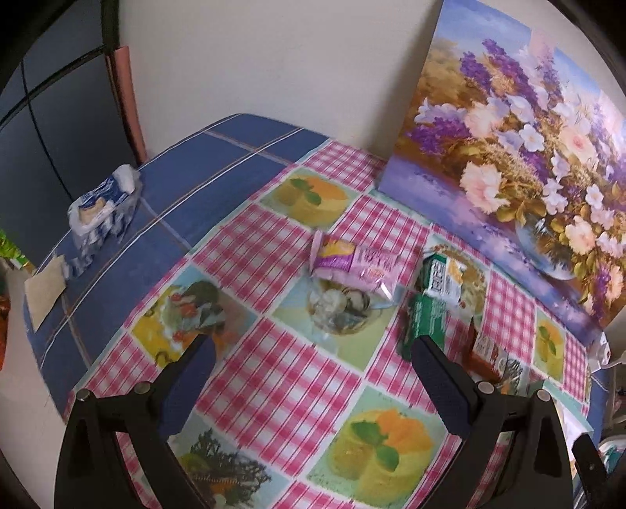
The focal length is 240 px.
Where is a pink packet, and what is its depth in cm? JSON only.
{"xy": [368, 269], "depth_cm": 25.4}
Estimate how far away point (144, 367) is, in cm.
20.4
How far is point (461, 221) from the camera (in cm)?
32.7
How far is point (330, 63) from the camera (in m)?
0.356
